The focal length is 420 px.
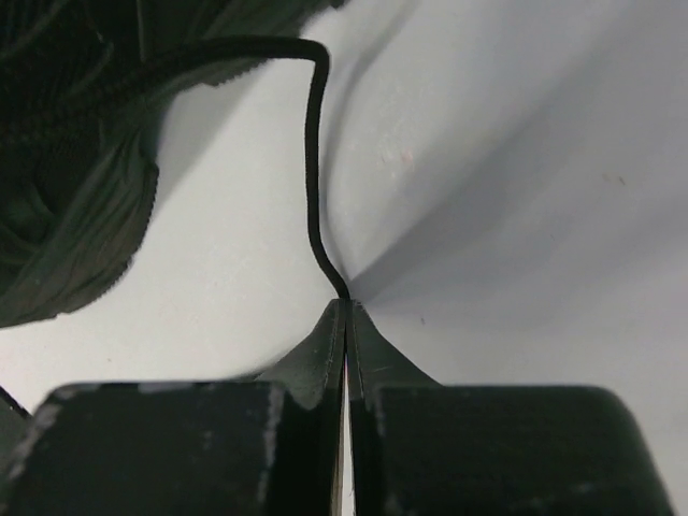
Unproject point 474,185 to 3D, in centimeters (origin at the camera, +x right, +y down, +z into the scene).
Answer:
(3.9, -2.4, 13.0)

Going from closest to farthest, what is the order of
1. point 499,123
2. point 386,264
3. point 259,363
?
point 499,123 < point 386,264 < point 259,363

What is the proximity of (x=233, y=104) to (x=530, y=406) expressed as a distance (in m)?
0.138

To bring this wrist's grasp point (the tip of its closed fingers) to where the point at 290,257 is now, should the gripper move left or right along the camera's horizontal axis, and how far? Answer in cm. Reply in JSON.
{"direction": "left", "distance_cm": 2.0}

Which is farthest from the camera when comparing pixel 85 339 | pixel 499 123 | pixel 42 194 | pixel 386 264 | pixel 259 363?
pixel 85 339

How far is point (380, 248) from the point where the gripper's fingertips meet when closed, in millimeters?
25

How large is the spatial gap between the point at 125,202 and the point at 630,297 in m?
0.170

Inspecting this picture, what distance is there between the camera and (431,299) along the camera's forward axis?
0.481 feet

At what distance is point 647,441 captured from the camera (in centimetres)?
14.2

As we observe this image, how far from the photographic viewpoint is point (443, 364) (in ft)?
0.505

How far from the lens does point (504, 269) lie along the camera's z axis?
137 millimetres

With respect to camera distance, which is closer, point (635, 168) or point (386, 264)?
point (635, 168)

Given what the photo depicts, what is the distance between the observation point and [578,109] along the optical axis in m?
0.116

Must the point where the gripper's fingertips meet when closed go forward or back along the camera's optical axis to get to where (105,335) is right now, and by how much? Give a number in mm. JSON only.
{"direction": "forward", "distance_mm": 46}

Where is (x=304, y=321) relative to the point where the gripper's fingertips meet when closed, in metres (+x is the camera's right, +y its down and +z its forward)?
(-0.016, 0.007, 0.014)

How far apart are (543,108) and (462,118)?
0.022m

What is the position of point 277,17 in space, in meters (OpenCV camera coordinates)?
(-0.020, -0.068, 0.116)

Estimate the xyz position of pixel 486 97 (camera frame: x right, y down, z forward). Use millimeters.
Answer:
(40, -48, 122)

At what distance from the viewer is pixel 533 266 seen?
13.4 centimetres

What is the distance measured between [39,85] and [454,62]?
101 millimetres

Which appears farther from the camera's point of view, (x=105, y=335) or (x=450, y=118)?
(x=105, y=335)

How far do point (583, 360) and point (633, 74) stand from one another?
0.288 feet

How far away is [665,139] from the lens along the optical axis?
113 mm

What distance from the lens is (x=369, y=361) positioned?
90mm

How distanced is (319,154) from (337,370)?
3.14 inches

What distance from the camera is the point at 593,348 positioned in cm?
13.7

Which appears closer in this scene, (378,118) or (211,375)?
(378,118)
